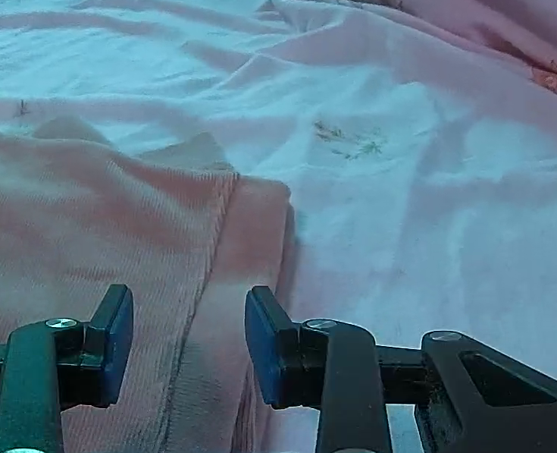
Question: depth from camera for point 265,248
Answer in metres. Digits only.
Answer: 0.249

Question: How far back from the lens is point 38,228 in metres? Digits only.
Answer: 0.240

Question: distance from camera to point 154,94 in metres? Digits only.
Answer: 0.400

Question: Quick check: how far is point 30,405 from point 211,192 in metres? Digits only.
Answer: 0.204

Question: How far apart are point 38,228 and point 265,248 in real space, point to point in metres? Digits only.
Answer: 0.103

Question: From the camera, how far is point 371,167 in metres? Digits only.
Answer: 0.309

